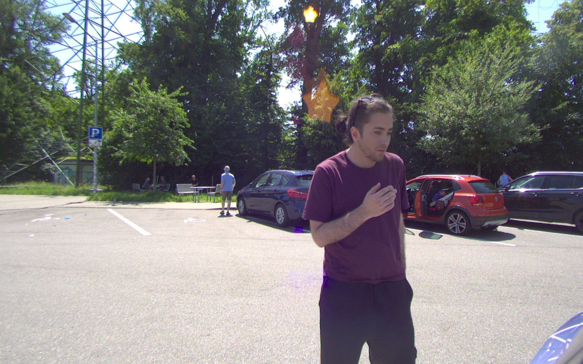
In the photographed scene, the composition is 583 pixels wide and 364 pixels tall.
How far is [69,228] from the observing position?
28.3 ft

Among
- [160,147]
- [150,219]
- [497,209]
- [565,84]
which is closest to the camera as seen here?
[497,209]

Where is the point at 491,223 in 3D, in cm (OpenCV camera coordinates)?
(494, 99, 815)

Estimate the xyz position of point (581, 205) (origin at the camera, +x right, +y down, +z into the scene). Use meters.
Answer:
(7.52, 0.59, 8.50)

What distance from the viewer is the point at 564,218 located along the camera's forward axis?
8.82 metres

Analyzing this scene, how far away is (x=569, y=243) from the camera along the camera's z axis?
7114mm

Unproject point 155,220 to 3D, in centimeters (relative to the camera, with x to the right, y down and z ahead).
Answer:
(-419, 113, 1030)

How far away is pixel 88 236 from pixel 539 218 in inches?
462

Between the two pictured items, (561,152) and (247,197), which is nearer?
(247,197)

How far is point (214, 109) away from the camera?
2611 centimetres

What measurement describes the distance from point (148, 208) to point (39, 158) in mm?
42024

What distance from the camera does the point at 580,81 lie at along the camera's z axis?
2123cm

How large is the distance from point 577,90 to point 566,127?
301 centimetres

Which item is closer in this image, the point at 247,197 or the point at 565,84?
the point at 247,197

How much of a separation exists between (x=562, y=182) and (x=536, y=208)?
0.92 metres

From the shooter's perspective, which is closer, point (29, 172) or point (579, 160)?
point (579, 160)

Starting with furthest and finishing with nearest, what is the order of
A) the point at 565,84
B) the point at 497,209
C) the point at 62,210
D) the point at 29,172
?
the point at 29,172, the point at 565,84, the point at 62,210, the point at 497,209

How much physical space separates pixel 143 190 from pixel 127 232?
621 inches

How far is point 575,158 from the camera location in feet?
64.3

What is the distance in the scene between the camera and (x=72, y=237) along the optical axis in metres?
7.60

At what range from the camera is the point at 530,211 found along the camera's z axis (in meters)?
9.39

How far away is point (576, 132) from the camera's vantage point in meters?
18.8

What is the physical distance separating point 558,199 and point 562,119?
1476 centimetres
